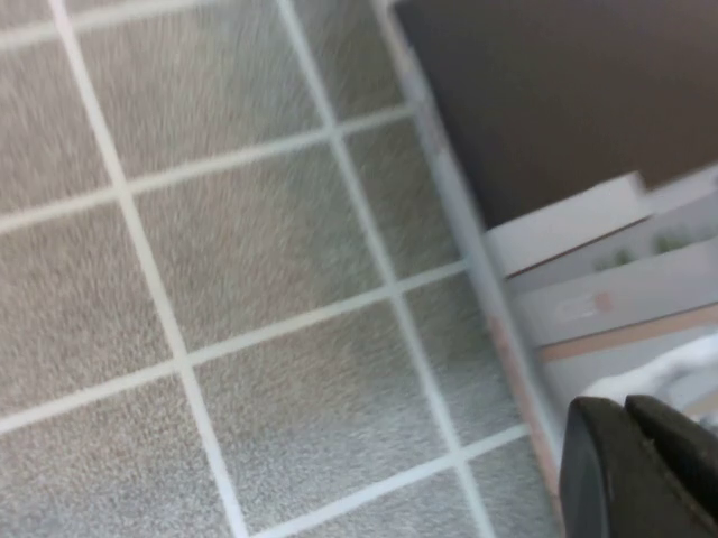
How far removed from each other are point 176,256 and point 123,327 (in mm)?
17

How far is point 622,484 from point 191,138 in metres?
0.103

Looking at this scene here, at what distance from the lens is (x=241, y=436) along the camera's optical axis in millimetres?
133

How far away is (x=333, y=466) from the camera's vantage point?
134mm

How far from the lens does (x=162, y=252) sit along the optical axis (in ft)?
0.445

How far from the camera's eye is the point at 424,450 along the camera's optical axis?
5.45 inches

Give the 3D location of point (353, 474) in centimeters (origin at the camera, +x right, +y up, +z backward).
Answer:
(0.0, -3.9, -13.5)

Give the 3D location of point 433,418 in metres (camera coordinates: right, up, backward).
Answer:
(0.016, -0.029, -0.140)

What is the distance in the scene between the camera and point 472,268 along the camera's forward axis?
5.78 inches

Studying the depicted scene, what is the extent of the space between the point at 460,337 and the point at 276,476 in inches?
1.86

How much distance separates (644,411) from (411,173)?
0.229 ft

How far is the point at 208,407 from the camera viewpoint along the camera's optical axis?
132 mm

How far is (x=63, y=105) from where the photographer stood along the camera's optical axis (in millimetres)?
137

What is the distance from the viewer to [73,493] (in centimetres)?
12.6

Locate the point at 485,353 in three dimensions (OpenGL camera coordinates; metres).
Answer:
(0.028, -0.016, -0.145)

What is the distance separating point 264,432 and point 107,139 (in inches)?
2.62

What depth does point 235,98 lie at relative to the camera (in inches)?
5.67

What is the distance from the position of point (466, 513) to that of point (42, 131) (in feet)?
0.375
